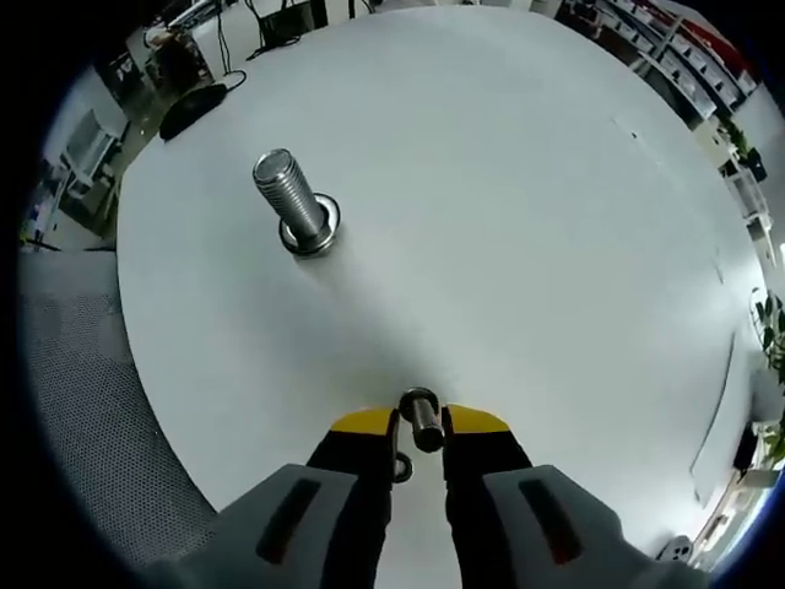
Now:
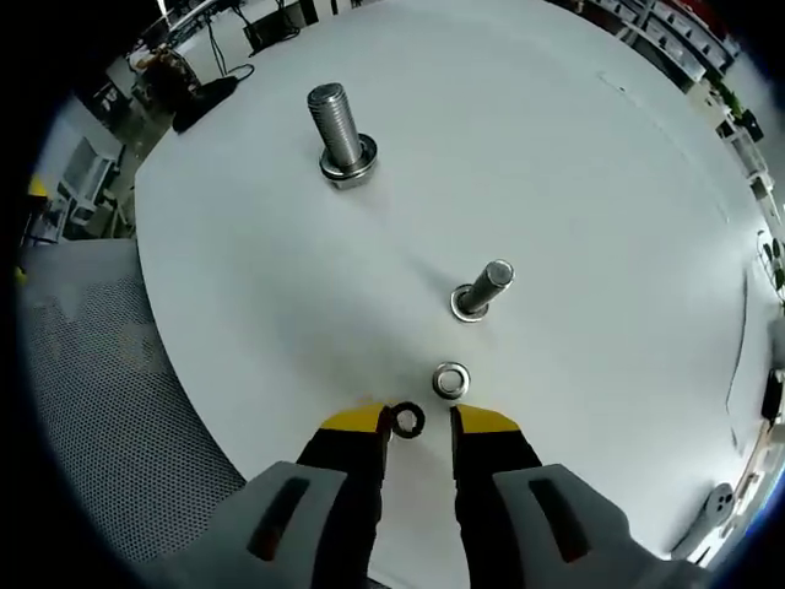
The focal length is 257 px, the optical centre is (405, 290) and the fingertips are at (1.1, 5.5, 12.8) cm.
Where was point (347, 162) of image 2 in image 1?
[308, 234]
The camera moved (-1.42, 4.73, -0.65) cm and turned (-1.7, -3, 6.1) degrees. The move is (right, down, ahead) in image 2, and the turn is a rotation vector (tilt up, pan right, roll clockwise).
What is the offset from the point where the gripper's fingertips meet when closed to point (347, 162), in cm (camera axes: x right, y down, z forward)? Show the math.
Same point in image 1: (308, 234)
Lens distortion: too large to triangulate
Depth by eye ≈ 13.8 cm
Right of the camera ≈ -3.5 cm
Down from the camera ≈ -7.7 cm
Offset = (right, down, depth) − fingertips = (-3.5, -7.7, 13.8) − (1.1, 5.5, 12.8) = (-4.6, -13.2, 1.0) cm
Would closing now pinch that exact spot? no
